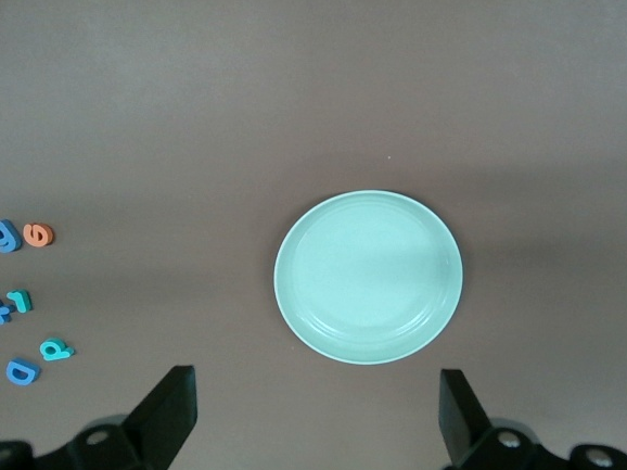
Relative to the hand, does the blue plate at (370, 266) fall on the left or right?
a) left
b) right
b
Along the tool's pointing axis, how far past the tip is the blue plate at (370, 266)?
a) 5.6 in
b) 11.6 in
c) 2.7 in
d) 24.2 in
b
